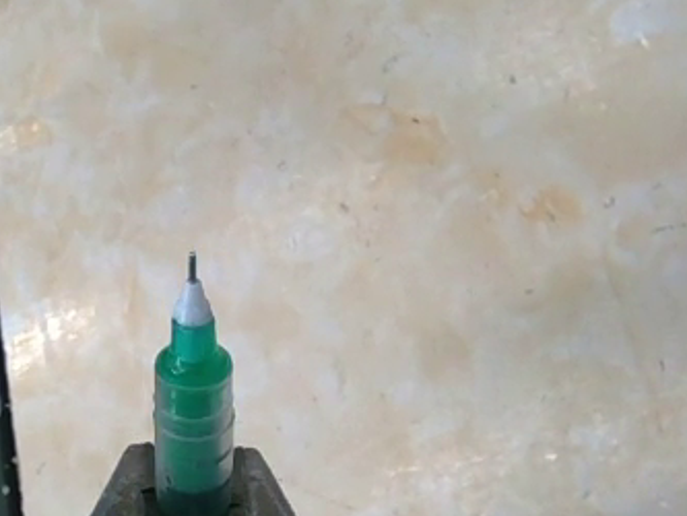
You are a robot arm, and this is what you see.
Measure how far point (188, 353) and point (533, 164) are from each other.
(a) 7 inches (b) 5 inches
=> (a) 7 inches
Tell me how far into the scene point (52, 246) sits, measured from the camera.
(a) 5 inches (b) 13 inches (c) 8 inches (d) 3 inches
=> (b) 13 inches
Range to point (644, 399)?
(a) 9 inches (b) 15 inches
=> (a) 9 inches
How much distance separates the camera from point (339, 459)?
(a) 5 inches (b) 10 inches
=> (b) 10 inches
